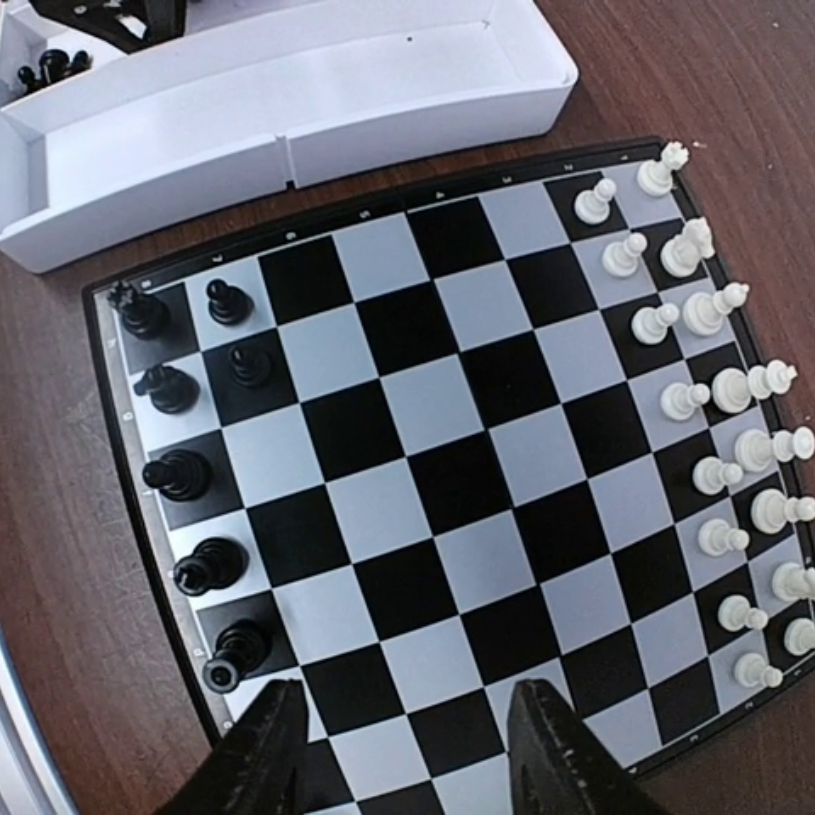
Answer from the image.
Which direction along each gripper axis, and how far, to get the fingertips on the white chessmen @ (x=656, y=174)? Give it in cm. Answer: 11.6 to the right; 9.0 up; 19.4 forward
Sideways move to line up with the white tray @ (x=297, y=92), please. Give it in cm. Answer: 5.2 to the left
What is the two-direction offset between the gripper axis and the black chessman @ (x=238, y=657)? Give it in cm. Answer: 5.5 to the left; 6.0 down
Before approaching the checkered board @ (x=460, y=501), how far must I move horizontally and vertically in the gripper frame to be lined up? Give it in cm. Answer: 2.1 to the right; 3.2 down
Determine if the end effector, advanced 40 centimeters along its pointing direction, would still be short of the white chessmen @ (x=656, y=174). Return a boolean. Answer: False
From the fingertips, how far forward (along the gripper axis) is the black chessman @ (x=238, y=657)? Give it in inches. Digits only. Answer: 2.5
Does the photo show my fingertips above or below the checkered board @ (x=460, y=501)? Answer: Below
